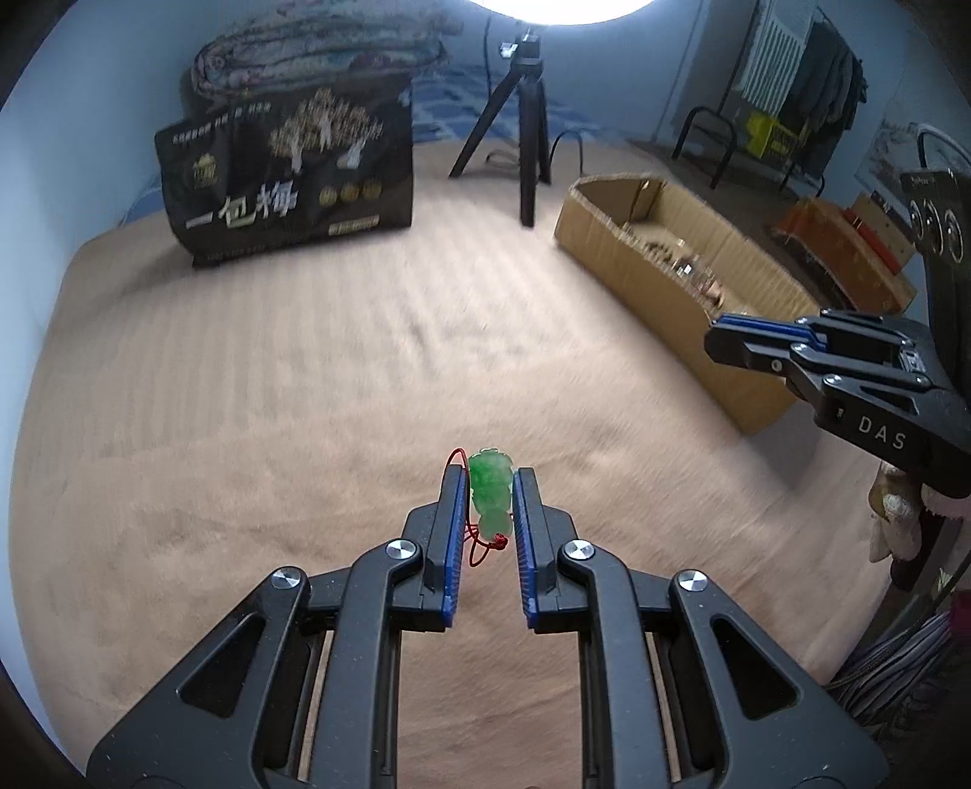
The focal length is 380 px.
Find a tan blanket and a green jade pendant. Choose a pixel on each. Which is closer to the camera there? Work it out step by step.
Tan blanket: at (303, 377), depth ≈ 22.1 cm
Green jade pendant: at (493, 495), depth ≈ 11.6 cm
Depths: 11.6 < 22.1
Closer: green jade pendant
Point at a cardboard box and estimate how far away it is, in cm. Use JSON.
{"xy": [686, 303], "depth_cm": 23.3}
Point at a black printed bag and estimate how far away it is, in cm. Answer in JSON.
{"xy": [291, 181], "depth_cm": 25.1}
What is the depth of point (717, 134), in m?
1.360
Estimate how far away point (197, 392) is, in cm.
20.0
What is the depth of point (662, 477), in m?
0.213
